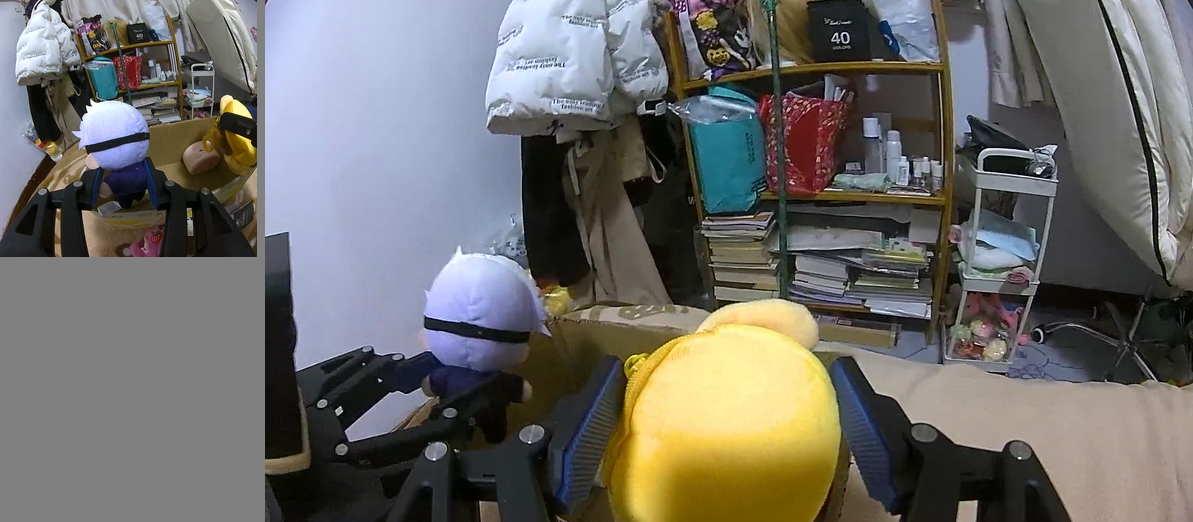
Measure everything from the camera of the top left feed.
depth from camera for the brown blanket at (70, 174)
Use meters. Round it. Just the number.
0.31

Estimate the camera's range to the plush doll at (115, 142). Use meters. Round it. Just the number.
0.09

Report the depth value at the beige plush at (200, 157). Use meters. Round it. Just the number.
0.20

